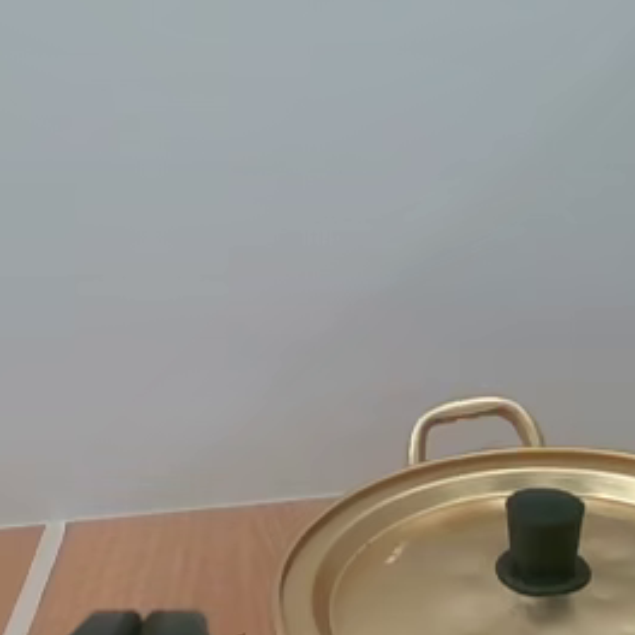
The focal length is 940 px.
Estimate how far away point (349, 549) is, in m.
0.33
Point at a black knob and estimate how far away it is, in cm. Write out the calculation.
Location: (542, 564)
Edges: (543, 489), (543, 595)
Size in pixels = 595 - 489 = 106 px
Real size ~ 3.1 cm
Distance from the camera = focal length * real size / size in pixels = 940 * 3.1 / 106 = 27.5 cm
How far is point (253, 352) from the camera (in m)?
0.48
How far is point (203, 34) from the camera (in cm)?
41.2
